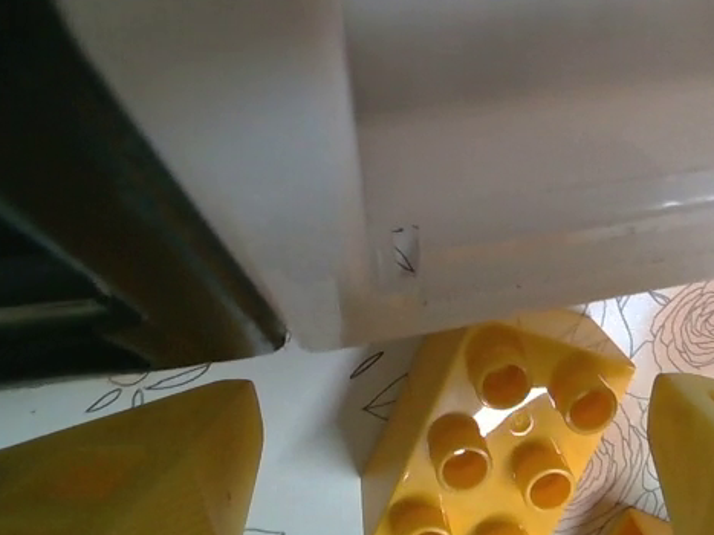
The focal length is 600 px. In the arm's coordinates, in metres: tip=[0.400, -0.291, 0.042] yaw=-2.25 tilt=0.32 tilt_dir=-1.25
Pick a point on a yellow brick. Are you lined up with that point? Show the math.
Yellow brick: at (493, 454)
Spot straight below the gripper: (452, 394)
Offset right in the picture ≈ 0.007 m
Offset up in the picture ≈ -0.012 m
Picture right, in the arm's axes = (cos(yaw), sin(yaw)) = (cos(-2.25), sin(-2.25)) = (-0.628, -0.778)
Picture up, in the arm's axes = (-sin(yaw), cos(yaw)) = (0.778, -0.628)
Move = offset right × picture right + offset up × picture up = 0.007 × (-0.628, -0.778) + (-0.012) × (0.778, -0.628) = (-0.014, 0.002) m
New position = tip + move = (0.400, -0.291) + (-0.014, 0.002) = (0.386, -0.289) m
Distance to move = √((-0.014)² + 0.002²) = 0.014 m
Lined up (within 0.02 m)? 0.014 < 0.02, so yes
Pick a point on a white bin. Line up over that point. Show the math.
White bin: at (592, 0)
Spot straight below the gripper: (452, 394)
Offset right in the picture ≈ 0.028 m
Offset up in the picture ≈ 0.064 m
Picture right, in the arm's axes = (cos(yaw), sin(yaw)) = (cos(-2.25), sin(-2.25)) = (-0.628, -0.778)
Picture up, in the arm's axes = (-sin(yaw), cos(yaw)) = (0.778, -0.628)
Move = offset right × picture right + offset up × picture up = 0.028 × (-0.628, -0.778) + 0.064 × (0.778, -0.628) = (0.032, -0.062) m
New position = tip + move = (0.400, -0.291) + (0.032, -0.062) = (0.432, -0.353) m
Distance to move = √(0.032² + (-0.062)²) = 0.070 m
Lined up already (within 0.02 m)? 0.070 ≥ 0.02, so no
